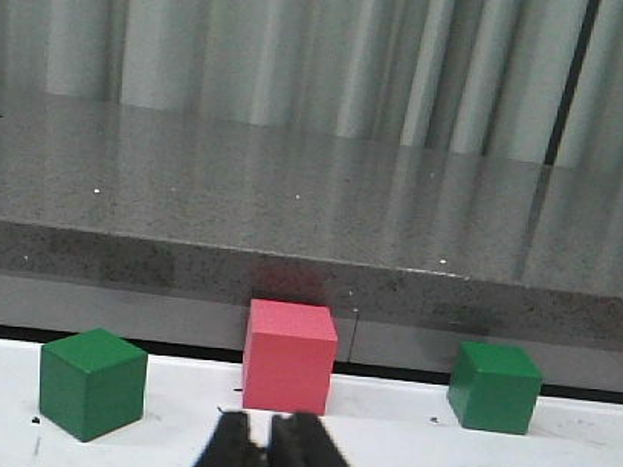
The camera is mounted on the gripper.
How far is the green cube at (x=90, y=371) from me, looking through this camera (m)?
0.451 m
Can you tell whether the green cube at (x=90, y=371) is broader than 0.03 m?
Yes
